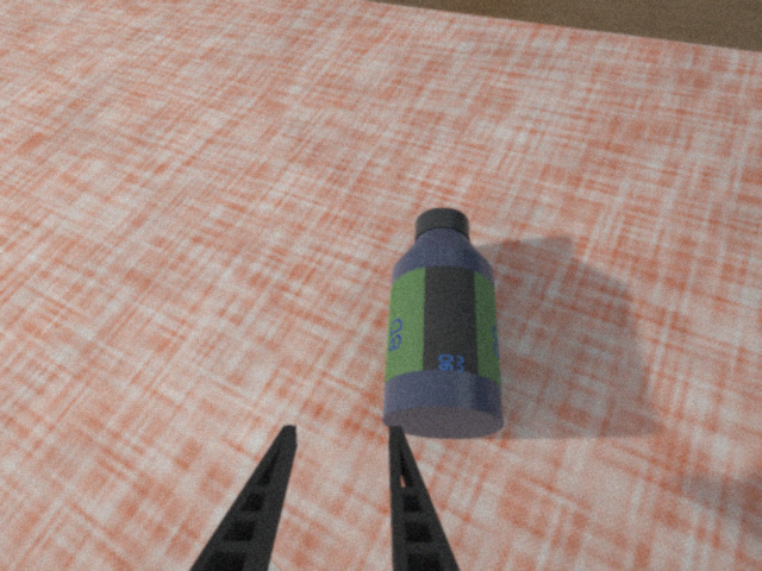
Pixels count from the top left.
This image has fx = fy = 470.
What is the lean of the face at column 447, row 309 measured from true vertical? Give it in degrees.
83°
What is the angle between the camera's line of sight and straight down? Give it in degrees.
33°
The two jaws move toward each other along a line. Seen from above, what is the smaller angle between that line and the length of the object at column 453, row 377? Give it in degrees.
86°
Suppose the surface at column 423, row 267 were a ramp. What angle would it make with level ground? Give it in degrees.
17°
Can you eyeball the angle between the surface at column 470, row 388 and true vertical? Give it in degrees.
61°
